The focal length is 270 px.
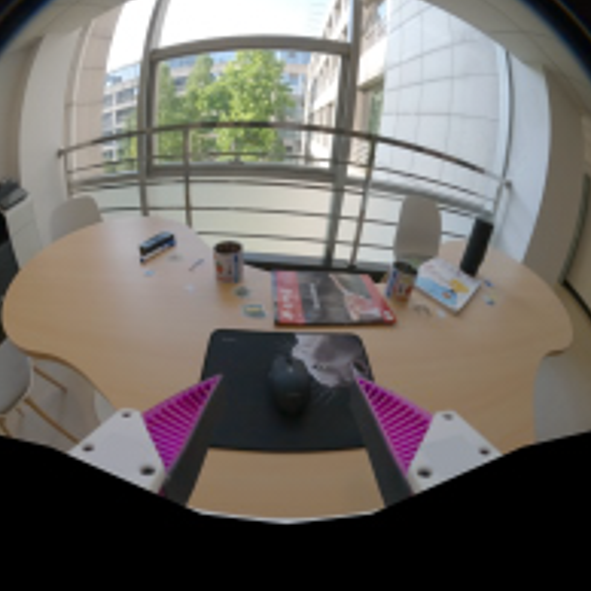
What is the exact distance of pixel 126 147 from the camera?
1.53 meters

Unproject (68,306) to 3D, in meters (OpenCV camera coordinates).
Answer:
(-0.583, 0.037, 0.496)

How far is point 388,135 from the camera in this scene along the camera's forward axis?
5.338ft

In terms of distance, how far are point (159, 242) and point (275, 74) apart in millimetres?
1465

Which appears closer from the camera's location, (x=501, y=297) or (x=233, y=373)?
(x=233, y=373)

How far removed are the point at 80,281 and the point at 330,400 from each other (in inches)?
28.68

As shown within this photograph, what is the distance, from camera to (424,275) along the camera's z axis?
2.495 ft

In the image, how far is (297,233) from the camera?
79.67 inches

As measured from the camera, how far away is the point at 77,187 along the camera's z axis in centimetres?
164.1

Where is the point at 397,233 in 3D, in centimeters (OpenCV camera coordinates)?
(61.1, -36.6, 147.8)

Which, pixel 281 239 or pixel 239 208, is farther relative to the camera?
pixel 281 239

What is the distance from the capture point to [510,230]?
5.571 ft

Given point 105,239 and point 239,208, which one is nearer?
point 105,239

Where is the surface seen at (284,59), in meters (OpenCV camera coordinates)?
(-0.055, -1.586, 1.254)

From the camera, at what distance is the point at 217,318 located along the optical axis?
546mm

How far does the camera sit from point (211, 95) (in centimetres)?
138.3

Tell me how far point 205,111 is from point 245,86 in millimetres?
327

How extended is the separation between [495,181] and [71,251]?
2.94m

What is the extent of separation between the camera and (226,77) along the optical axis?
1.31 m

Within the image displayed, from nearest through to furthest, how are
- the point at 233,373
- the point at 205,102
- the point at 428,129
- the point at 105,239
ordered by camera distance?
the point at 233,373 → the point at 105,239 → the point at 205,102 → the point at 428,129

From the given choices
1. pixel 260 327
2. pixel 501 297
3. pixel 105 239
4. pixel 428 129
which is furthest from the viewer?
pixel 428 129

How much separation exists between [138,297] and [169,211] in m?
1.57

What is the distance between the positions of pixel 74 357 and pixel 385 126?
85.92 inches
